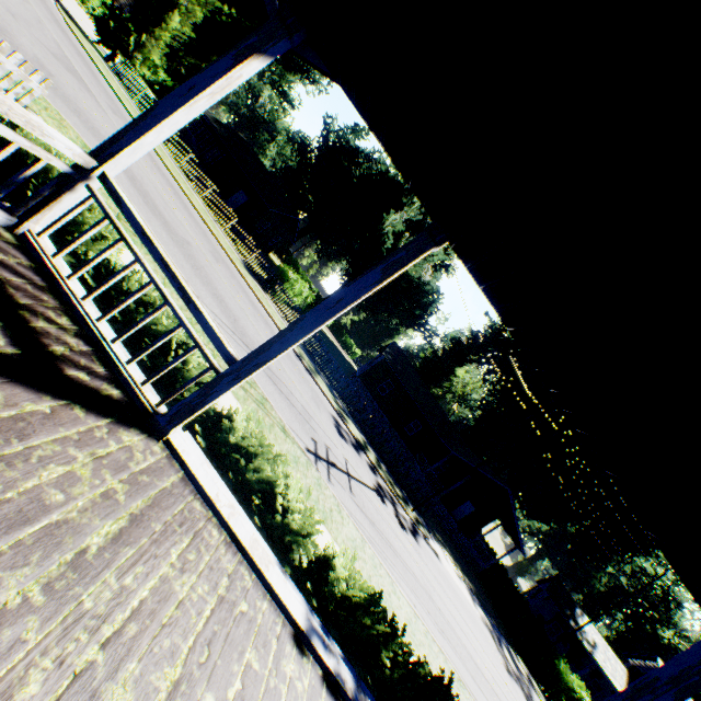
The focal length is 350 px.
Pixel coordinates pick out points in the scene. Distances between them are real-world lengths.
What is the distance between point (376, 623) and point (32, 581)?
5732mm

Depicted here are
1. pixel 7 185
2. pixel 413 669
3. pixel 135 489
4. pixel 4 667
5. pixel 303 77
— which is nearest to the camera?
pixel 4 667

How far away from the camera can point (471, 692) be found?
10320 mm

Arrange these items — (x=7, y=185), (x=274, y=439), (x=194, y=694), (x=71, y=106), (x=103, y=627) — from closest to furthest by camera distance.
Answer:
1. (x=103, y=627)
2. (x=194, y=694)
3. (x=7, y=185)
4. (x=274, y=439)
5. (x=71, y=106)

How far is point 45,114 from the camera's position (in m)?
8.41

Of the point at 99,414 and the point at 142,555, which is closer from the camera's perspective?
the point at 142,555

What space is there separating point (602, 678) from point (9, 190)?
53803 mm

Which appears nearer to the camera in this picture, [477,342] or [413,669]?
[413,669]

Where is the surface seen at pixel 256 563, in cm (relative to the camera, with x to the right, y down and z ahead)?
(-94, 214, 352)

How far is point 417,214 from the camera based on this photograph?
137 ft

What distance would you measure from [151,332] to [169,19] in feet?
90.3

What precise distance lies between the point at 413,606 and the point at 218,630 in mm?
10046

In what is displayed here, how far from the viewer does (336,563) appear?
6.04m

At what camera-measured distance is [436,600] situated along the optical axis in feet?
43.6

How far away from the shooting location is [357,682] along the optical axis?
3783mm

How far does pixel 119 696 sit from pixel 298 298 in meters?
27.7

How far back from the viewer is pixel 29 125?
2768 millimetres

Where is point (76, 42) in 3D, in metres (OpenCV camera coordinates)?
(-14.16, -15.92, 18.09)

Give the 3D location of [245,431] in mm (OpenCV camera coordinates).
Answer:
(-1849, 1423, 6195)

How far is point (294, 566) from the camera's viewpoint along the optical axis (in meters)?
5.77

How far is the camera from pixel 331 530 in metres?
8.28

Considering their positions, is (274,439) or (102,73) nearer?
(274,439)

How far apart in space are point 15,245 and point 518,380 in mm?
57395
